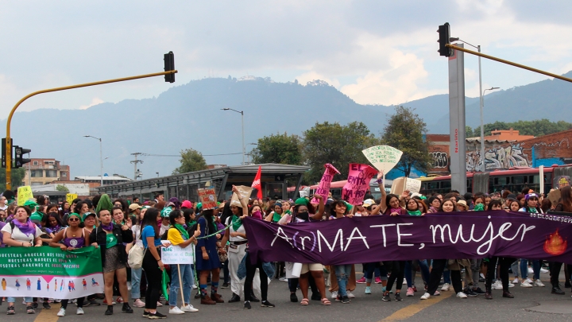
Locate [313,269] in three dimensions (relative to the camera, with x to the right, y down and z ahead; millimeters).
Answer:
(431, 1701, 10414)

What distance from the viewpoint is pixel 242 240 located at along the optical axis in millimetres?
10789

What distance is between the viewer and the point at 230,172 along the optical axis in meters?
25.2

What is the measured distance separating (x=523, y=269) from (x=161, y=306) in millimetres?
6411

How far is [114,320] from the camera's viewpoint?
963 cm

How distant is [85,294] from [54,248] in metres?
0.88

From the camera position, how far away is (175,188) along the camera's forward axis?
28.5 metres

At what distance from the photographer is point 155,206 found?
544 inches

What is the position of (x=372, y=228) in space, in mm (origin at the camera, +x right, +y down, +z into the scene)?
(1401, 1088, 10656)

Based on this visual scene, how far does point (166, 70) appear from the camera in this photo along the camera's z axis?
19.6 meters

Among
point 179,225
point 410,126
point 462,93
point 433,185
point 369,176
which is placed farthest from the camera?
point 410,126

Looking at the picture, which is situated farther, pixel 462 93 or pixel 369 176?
pixel 462 93

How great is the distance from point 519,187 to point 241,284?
2106 centimetres

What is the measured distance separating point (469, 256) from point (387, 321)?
2.37 metres

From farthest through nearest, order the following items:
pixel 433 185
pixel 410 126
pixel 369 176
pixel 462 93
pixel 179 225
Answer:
pixel 410 126 → pixel 433 185 → pixel 462 93 → pixel 369 176 → pixel 179 225

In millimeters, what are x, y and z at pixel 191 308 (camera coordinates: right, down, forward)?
(-1453, 2269, 10211)

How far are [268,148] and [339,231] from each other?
178 feet

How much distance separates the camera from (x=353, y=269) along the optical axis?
11008mm

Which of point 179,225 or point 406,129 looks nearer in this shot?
point 179,225

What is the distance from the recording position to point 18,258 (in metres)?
10.6

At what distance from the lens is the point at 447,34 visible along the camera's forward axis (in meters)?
18.4

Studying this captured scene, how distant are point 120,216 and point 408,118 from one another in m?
48.9

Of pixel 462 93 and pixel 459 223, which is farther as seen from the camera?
pixel 462 93
